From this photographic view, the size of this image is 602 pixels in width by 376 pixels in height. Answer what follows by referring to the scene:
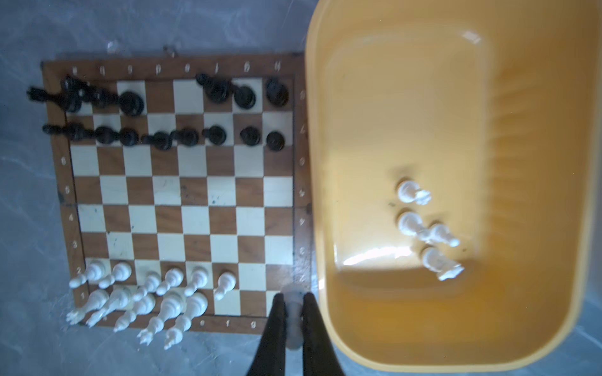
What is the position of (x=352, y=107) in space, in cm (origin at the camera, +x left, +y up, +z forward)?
(-4.4, 6.6, 18.7)

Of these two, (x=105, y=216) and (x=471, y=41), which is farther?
(x=105, y=216)

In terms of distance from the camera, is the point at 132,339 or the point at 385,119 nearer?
the point at 385,119

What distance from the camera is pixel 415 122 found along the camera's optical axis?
0.613 feet

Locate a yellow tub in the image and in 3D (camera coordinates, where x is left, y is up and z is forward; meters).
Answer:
(525, 162), at (-0.164, 0.017, 0.161)

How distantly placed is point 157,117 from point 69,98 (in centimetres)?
7.3

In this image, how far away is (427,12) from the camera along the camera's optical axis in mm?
158

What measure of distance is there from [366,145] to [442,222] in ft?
0.32

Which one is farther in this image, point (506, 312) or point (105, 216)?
point (105, 216)

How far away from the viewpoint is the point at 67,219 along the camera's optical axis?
0.651ft

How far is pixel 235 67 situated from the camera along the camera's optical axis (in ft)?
0.57

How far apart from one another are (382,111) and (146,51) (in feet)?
0.72

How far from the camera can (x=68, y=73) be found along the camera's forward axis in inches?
7.06

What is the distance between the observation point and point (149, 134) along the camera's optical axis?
18.4 cm

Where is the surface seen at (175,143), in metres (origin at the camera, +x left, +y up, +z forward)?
(0.110, 0.037, 0.184)

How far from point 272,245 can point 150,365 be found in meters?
0.20

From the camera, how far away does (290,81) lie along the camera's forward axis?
0.17 metres

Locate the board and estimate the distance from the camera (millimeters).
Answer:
(195, 191), 190 millimeters

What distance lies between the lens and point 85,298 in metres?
0.21
